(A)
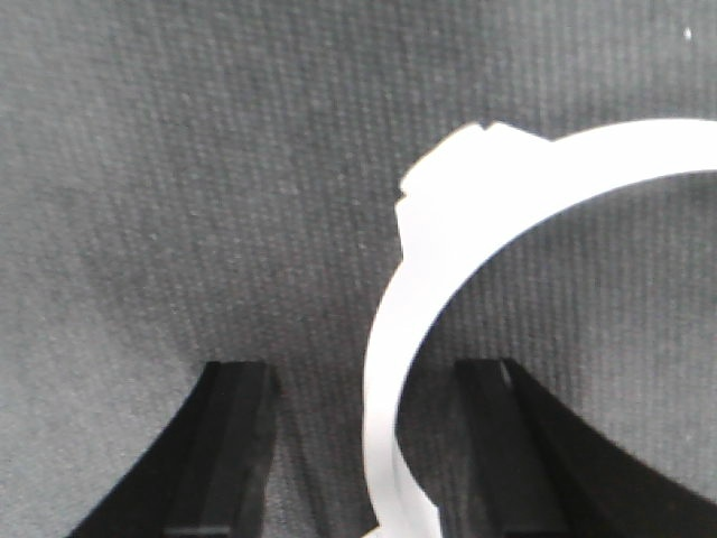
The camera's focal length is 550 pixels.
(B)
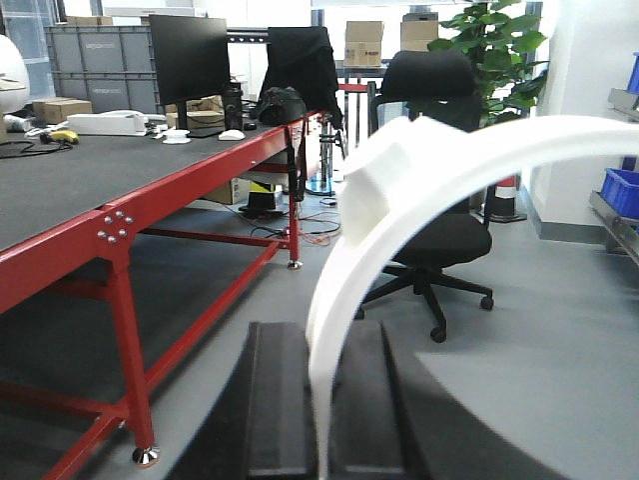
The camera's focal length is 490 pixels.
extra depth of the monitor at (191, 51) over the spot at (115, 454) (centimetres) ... 49
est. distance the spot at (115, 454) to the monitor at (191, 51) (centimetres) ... 142
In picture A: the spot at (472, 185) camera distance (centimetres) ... 11
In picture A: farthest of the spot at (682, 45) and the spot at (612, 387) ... spot at (612, 387)
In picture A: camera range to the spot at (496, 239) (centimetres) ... 10
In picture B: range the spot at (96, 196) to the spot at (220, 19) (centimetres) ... 114
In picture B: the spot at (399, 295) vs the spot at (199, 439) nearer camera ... spot at (199, 439)
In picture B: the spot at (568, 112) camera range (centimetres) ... 258
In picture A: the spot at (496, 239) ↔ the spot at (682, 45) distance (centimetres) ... 5
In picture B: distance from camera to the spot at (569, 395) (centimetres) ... 166
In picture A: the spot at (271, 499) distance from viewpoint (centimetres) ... 13
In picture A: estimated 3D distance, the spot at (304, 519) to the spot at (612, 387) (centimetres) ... 8
